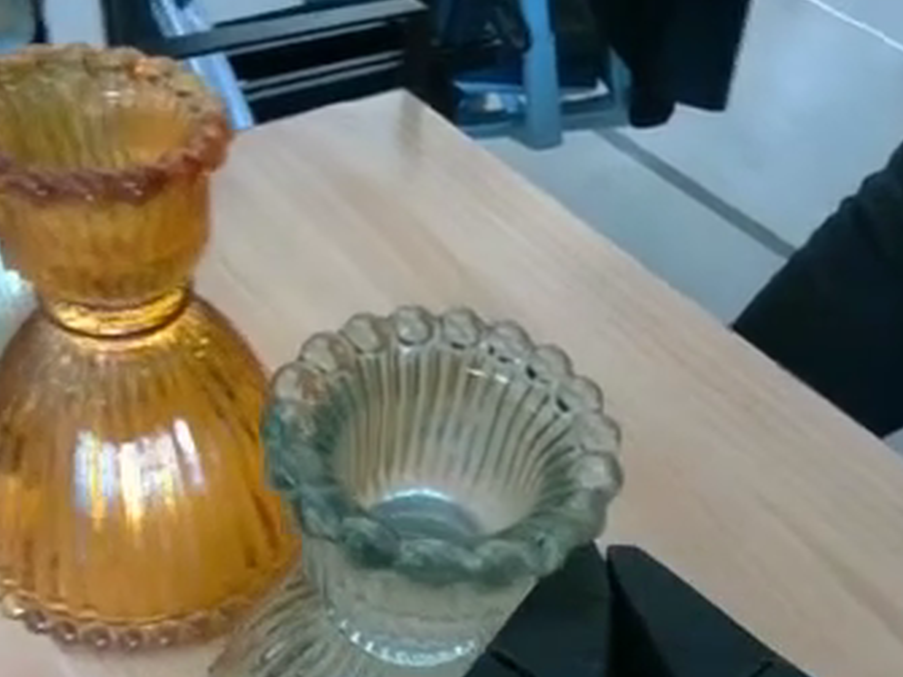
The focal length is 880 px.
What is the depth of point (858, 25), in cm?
335.7
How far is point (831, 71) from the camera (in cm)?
301.0
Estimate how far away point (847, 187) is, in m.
2.443
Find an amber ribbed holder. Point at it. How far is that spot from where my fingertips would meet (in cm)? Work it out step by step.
Where the fingertips would meet: at (606, 582), depth ≈ 11.0 cm
Amber ribbed holder: at (109, 397), depth ≈ 14.5 cm
Ahead = object depth - fingertip depth = 14.5 - 11.0 = 3.5 cm
Right of the fingertips ≈ -7.9 cm
Down from the fingertips ≈ -2.4 cm
Distance = √(ahead² + right² + down²) = √(3.5² + (-7.9)² + (-2.4)²) = 9.0 cm
